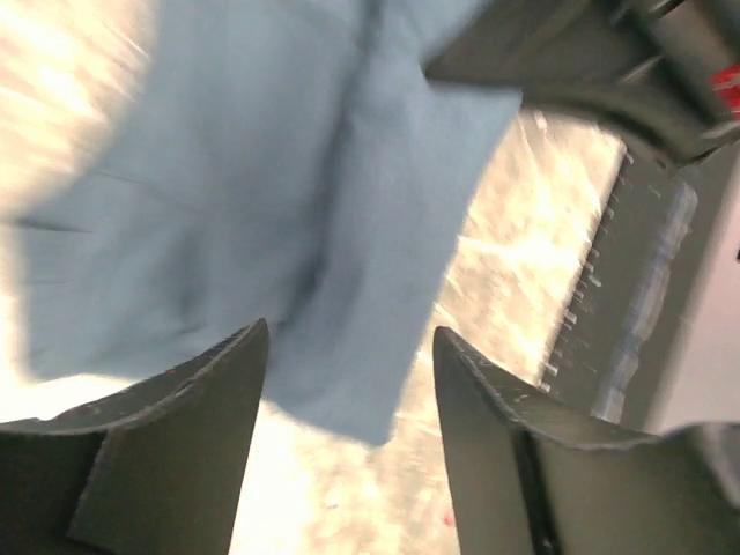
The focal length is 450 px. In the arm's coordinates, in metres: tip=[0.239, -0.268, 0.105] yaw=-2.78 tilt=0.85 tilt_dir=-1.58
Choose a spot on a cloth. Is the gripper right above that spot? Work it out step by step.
Cloth: pixel (286, 178)
Going straight down, the gripper lands at: (283, 293)
Error right in the image ~ 0.002 m
Error up in the image ~ 0.061 m
Image right, in the arm's axes = (cos(yaw), sin(yaw)) = (cos(-2.78), sin(-2.78)) = (-0.935, -0.354)
Image up, in the arm's axes = (-sin(yaw), cos(yaw)) = (0.354, -0.935)
Move = error right * image right + error up * image up = 0.002 * (-0.935, -0.354) + 0.061 * (0.354, -0.935) = (0.020, -0.058) m
Goal = tip + move = (0.239, -0.268) + (0.020, -0.058) = (0.259, -0.326) m
Distance to move = sqrt(0.020**2 + (-0.058)**2) = 0.061 m
Lined up (within 0.02 m)? 0.061 >= 0.02, so no
